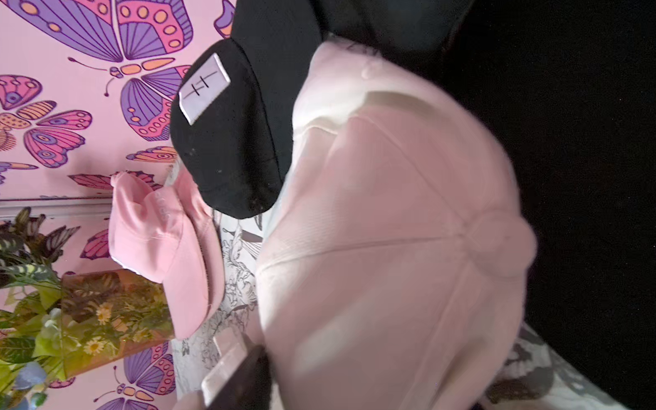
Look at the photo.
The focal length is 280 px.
Find the distance between pixel (96, 229) and the camera. Report lengths in m. No need to be exact. Just the number.
=> 0.70
closer to camera: pixel (415, 388) or pixel (170, 44)?
=> pixel (415, 388)
In this picture, how far from the camera is pixel (620, 401)? Report lengths in m. No need to be exact. Just the number.
=> 0.09
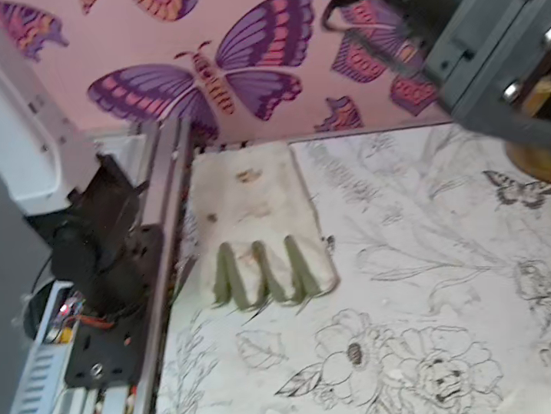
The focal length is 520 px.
Find the distance between pixel (476, 63) and the camera. Report lengths in m. No need to be exact. Just the number.
=> 0.20
closer to camera: pixel (202, 352) or pixel (37, 286)?
=> pixel (202, 352)
In this picture, how far from the camera is pixel (147, 134)? Report lengths in m. No need to be exact. Just the number.
=> 0.79
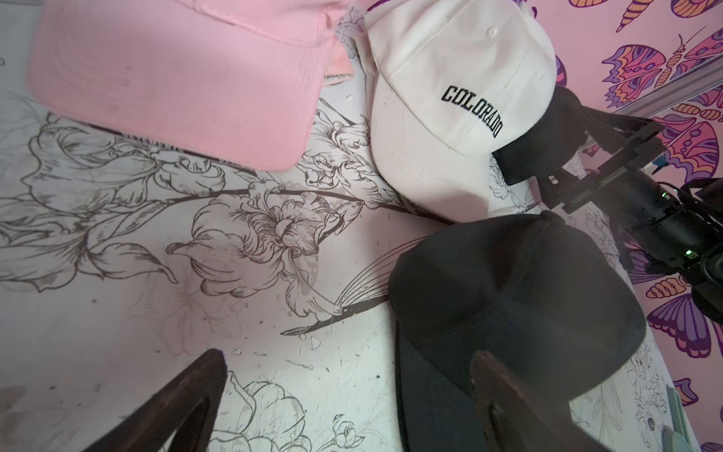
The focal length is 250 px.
Find the distance between pixel (647, 114) and the camera. Report lengths in m. No need to be exact. Just the number.
=> 0.55
closer to camera: pixel (313, 306) or pixel (525, 207)?
=> pixel (313, 306)
In this picture, how far from the camera is pixel (113, 156)? Report lengths in m. No need to be exact. Just the number.
=> 0.15
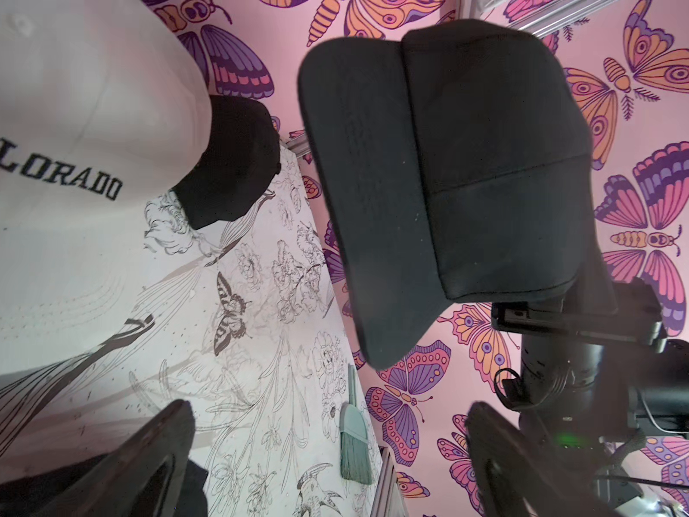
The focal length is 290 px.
Find the distance between pixel (579, 332) and the camera. Report lengths in m. No need to be exact. Just the number.
=> 0.22
closer to camera: pixel (146, 277) or pixel (164, 183)?
=> pixel (164, 183)
In this picture, how far from the camera is pixel (374, 107)? Report lengths in m. No need to be exact. Just the number.
=> 0.14
